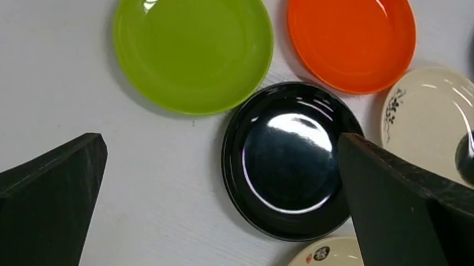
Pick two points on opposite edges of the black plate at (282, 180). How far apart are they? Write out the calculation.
True size ≈ 14.6 cm
Opposite edges: (275, 237), (302, 83)
Size in the image = √((302 - 275)² + (237 - 83)²) = 156 px
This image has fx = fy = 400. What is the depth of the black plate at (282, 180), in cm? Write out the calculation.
Distance = focal length × true size / size in the image = 400 × 14.6 / 156 = 37.4 cm
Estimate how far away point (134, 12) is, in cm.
36.2
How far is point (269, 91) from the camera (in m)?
0.375
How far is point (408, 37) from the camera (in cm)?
43.1
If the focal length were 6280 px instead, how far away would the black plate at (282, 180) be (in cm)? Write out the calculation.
Distance = focal length × true size / size in the image = 6280 × 14.6 / 156 = 587.7 cm
